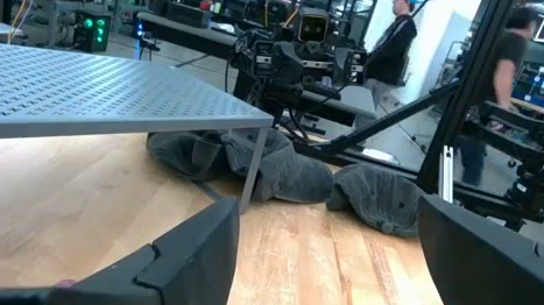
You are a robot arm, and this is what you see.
<question>How far apart sideways are the gripper tips and the perforated metal rack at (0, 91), and in what direction?
1) left by 23.2cm
2) right by 23.2cm</question>
<answer>1</answer>
<question>Report the depth value at the perforated metal rack.
1) 16.4cm
2) 28.3cm</question>
<answer>2</answer>
